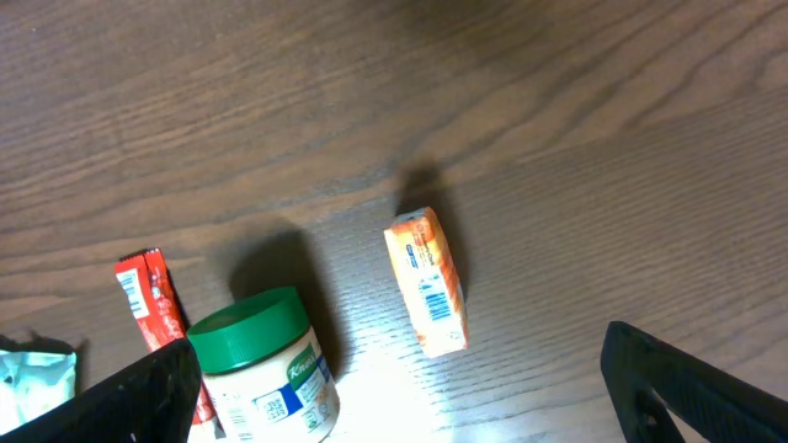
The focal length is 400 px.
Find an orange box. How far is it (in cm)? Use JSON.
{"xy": [422, 263], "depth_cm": 20.6}
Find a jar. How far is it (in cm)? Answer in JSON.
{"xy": [266, 375], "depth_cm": 20.9}
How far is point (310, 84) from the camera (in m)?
0.251
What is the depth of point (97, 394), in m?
0.068
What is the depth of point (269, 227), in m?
0.264
